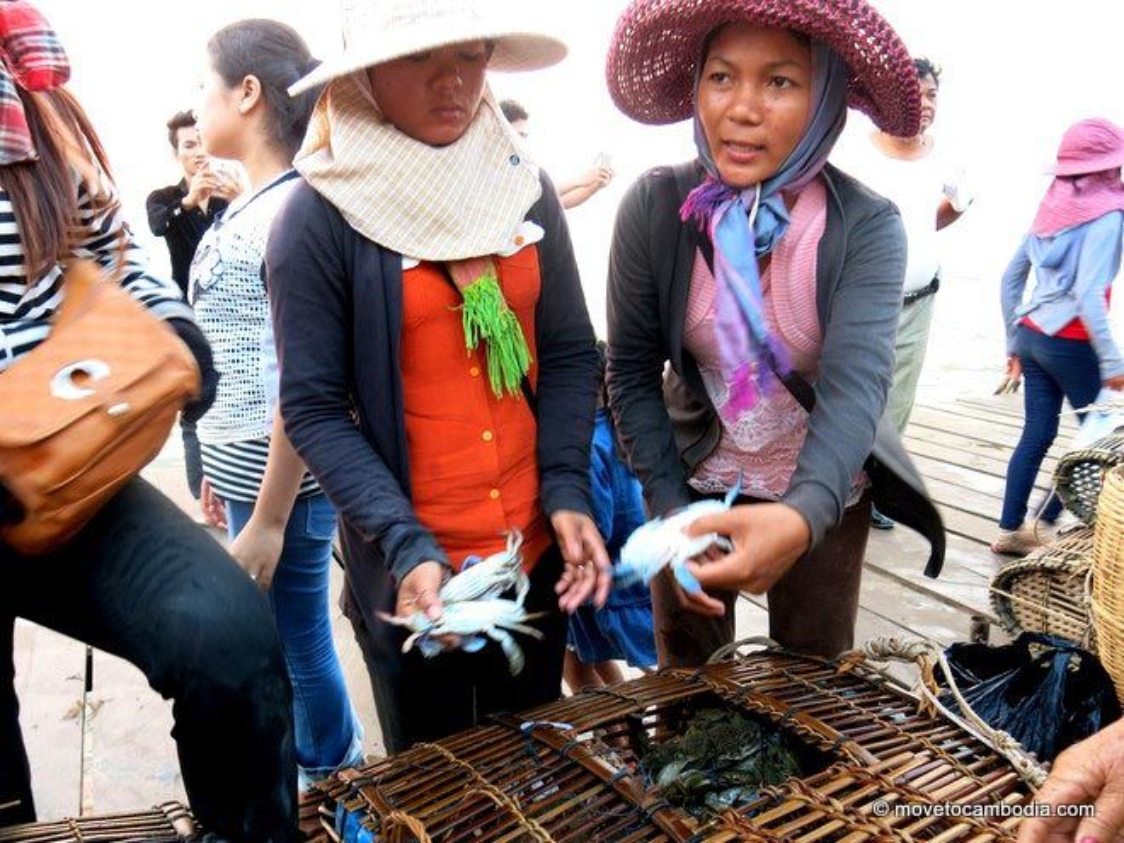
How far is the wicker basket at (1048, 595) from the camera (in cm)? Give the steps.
Opposite edges: (1081, 525), (1081, 644)
Physical size ≈ 28.7 cm
Apparent size = 644 − 525 = 119 px
Focal length ≈ 890 px
Depth = focal length × physical size / apparent size = 890 × 28.7 / 119 = 214.6 cm
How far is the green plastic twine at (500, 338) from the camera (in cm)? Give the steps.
Opposite edges: (467, 281), (518, 392)
Physical size ≈ 19.3 cm
Apparent size = √((518 − 467)² + (392 − 281)²) = 122 px
Depth = focal length × physical size / apparent size = 890 × 19.3 / 122 = 140.8 cm
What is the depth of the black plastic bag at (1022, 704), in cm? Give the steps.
Opposite edges: (971, 642), (1051, 763)
Physical size ≈ 25.4 cm
Apparent size = √((1051 − 971)² + (763 − 642)²) = 145 px
Depth = focal length × physical size / apparent size = 890 × 25.4 / 145 = 155.9 cm
